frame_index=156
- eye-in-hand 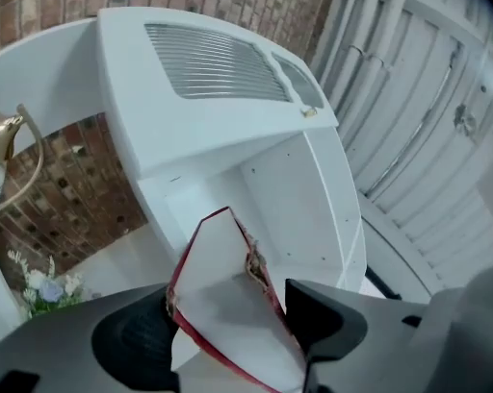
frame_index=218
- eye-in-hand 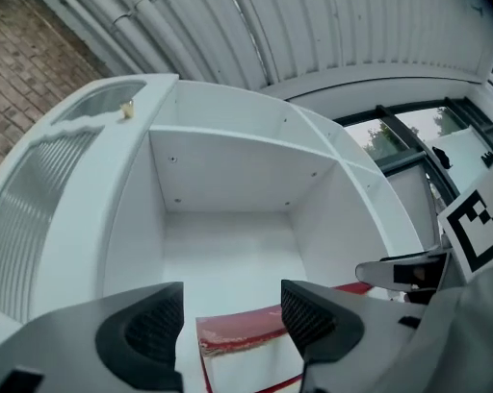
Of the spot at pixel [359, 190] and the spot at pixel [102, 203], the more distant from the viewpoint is the spot at pixel [359, 190].
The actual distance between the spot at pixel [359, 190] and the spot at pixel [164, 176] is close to 16 inches.
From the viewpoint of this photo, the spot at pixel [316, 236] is 15 inches away.
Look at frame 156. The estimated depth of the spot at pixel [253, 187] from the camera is 20 inches.
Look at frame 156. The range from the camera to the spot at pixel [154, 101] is 4 inches.
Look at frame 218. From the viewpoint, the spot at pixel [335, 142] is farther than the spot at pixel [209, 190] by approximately 12 inches.
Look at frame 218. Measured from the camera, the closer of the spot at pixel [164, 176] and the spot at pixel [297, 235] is the spot at pixel [164, 176].
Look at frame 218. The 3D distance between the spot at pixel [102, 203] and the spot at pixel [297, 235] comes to 19 inches.
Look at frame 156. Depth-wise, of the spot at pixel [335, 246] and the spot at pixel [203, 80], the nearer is the spot at pixel [203, 80].
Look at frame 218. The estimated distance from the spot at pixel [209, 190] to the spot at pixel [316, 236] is 12 inches.
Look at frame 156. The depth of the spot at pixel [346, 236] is 20 inches.
